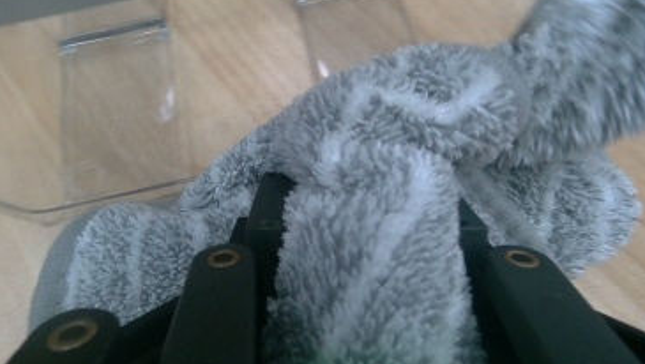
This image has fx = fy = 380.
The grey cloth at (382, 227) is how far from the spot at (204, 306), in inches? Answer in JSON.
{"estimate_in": 1.3}
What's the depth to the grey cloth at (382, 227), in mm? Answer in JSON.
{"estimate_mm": 72}
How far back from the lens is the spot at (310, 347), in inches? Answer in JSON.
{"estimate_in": 2.6}
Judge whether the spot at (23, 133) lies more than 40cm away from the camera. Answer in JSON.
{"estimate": false}
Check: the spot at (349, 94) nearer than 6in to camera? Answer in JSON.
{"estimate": true}
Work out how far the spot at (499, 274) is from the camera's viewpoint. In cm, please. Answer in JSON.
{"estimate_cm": 6.8}
